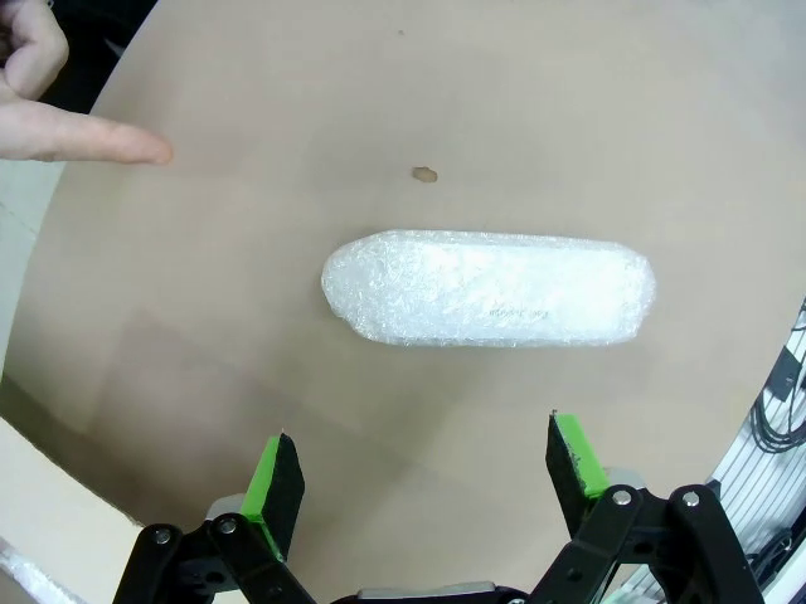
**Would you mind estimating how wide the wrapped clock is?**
It measures about 0.056 m.

